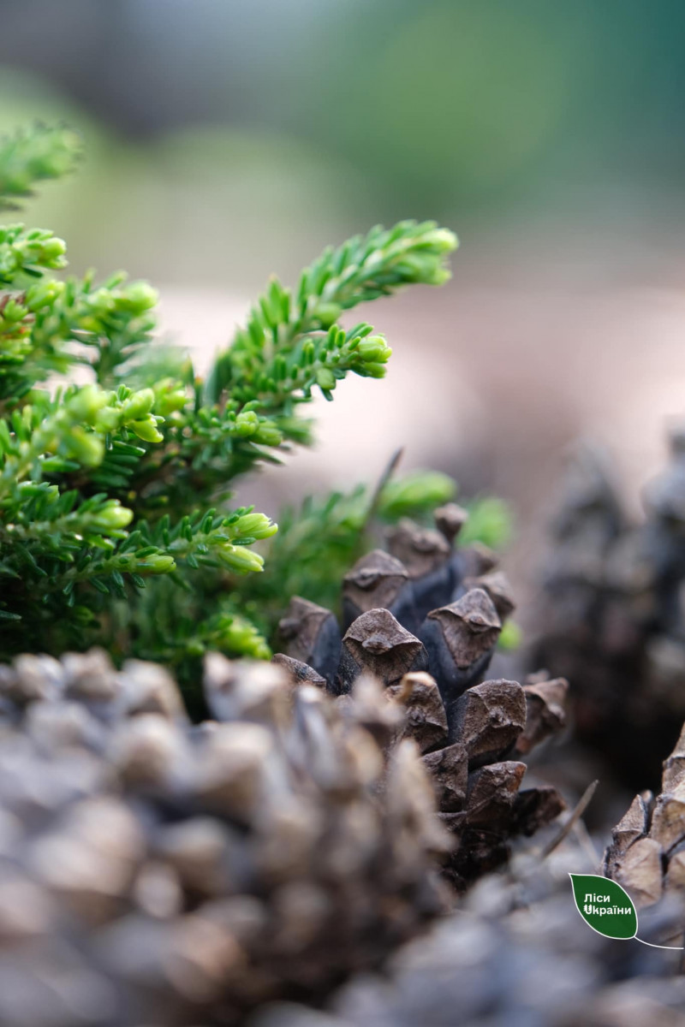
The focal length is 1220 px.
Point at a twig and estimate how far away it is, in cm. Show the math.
Position in the image: (570, 821)
Edge pixels: (542, 858), (598, 780)
Size in the image = √((598 - 542)² + (858 - 780)²) = 96 px
Actual size ≈ 1.2 cm
Depth = focal length × actual size / size in the image = 1220 × 1.2 / 96 = 15.2 cm
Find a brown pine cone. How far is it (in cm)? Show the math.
Position in the image: (439, 682)
Edge pixels: (372, 553), (520, 833)
Size in the image = √((520 - 372)² + (833 - 553)²) = 317 px
Actual size ≈ 4.0 cm
Depth = focal length × actual size / size in the image = 1220 × 4.0 / 317 = 15.4 cm
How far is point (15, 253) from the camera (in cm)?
15.0
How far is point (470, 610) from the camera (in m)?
0.156
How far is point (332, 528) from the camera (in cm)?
20.0
